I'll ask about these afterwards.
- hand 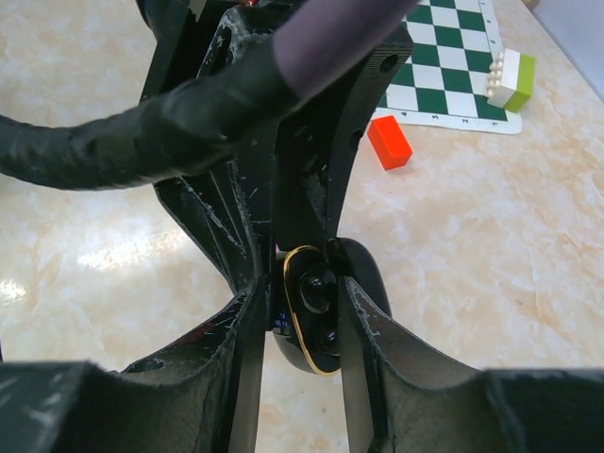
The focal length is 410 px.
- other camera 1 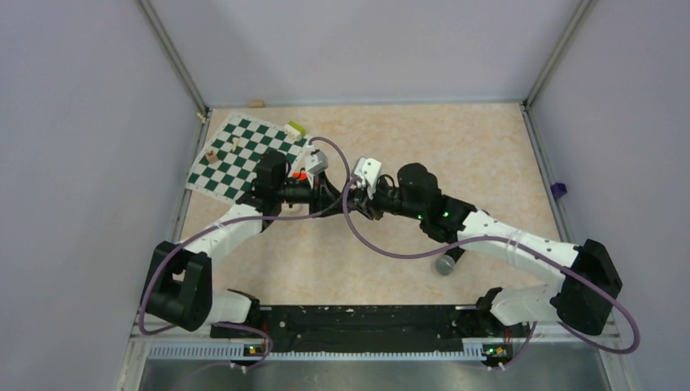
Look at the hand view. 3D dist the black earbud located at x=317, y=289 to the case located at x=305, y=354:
26 millimeters
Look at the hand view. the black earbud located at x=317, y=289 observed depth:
155 millimeters
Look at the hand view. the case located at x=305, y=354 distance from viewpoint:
158 millimeters
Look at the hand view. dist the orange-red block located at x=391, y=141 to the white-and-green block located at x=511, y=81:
176 millimeters
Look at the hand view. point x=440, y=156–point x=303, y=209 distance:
320 millimeters
